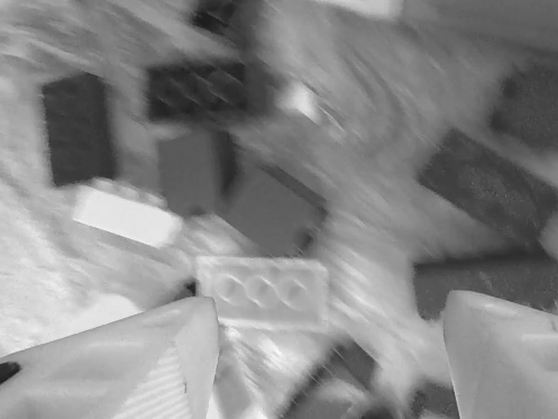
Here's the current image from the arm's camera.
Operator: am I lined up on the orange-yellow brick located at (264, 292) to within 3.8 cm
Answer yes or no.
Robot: No.
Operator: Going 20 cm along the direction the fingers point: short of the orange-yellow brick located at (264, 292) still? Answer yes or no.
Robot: No.
